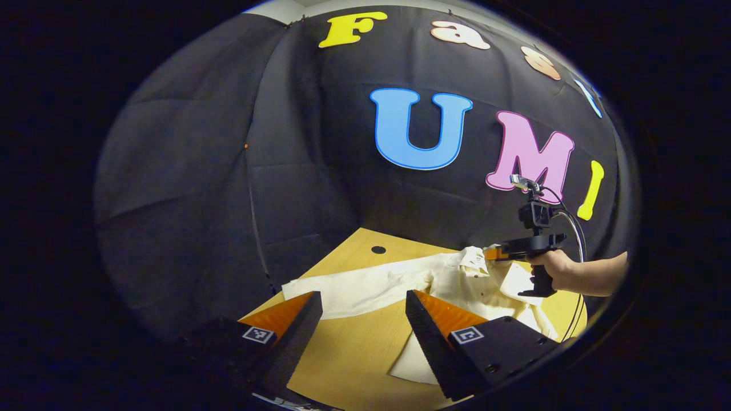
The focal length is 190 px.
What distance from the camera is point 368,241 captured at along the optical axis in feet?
2.473

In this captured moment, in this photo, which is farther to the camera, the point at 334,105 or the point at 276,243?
the point at 276,243

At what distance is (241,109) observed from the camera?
1.494ft

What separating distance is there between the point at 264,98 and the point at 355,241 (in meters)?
0.771

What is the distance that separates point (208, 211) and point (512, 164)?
105.9 cm

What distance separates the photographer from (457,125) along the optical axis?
46.5 centimetres

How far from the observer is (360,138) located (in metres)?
0.616

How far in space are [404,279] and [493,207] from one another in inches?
16.63

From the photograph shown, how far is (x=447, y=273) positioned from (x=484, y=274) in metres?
0.149

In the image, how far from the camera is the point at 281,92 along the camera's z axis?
0.541 meters

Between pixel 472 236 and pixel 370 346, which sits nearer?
pixel 370 346

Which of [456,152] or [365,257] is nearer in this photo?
[456,152]

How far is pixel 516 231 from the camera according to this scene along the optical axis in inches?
20.78

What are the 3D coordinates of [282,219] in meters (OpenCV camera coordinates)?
(-0.357, 0.049, 0.735)

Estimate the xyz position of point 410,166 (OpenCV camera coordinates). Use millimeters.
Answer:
(154, -165, 587)

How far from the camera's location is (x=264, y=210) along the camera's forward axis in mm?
668

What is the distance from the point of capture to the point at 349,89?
52.5 centimetres

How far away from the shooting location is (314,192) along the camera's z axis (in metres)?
0.796

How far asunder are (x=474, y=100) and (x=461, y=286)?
2.207 ft

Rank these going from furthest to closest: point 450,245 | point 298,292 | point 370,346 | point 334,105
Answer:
point 450,245 → point 334,105 → point 298,292 → point 370,346

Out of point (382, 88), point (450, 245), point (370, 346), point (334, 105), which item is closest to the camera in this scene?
point (370, 346)

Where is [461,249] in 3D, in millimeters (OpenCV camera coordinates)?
(406, 192, 676)

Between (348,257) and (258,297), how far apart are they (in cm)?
51.6
